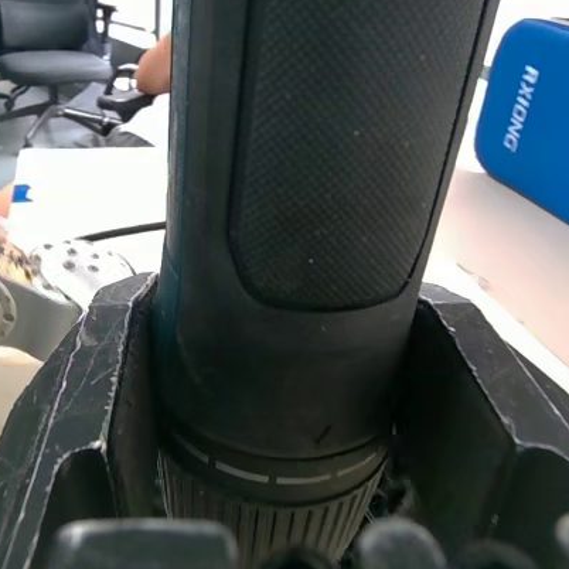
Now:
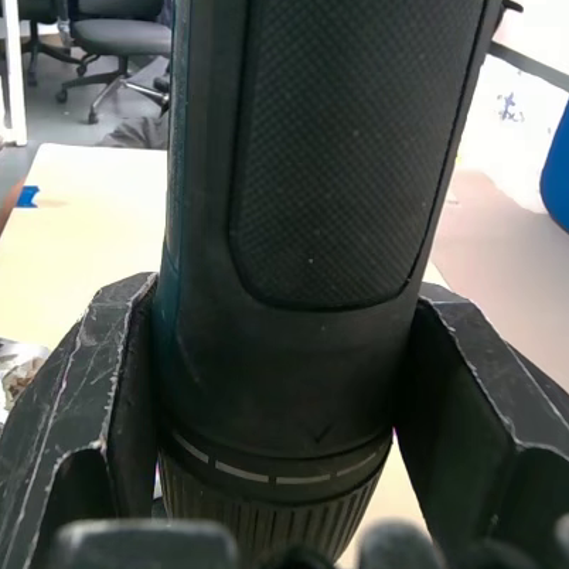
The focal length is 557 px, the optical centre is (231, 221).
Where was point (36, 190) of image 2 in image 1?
[27, 187]
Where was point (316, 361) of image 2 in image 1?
on the gripper
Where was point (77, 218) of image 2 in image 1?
[75, 205]
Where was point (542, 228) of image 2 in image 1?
[484, 186]
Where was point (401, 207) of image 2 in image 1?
on the gripper
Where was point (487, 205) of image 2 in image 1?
hidden
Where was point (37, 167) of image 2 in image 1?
[23, 168]
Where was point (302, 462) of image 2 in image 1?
on the gripper
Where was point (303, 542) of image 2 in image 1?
on the gripper
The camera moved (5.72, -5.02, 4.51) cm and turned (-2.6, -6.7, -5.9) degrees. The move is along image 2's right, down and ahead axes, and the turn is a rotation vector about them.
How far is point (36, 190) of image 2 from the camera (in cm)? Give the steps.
In image 1: (27, 187)
Lens distortion: small
Without the rotation = (27, 187) rotated by (2.6, 6.7, 5.9) degrees = (103, 146)
Shift in x = 103 - 36 = 67 px
Pixels from centre = 103 - 231 = -128 px
Depth = (focal length × move right - pixels from centre × move ahead) / shift = (557 × 5.72 - (-128) × 4.51) / 67 = (3186.04 - (-577.28)) / 67 = 3763.32 / 67 = 56.2 cm
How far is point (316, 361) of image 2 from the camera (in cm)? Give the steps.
In image 1: it moves with the camera, so can't triangulate
Depth ≈ 6.6 cm
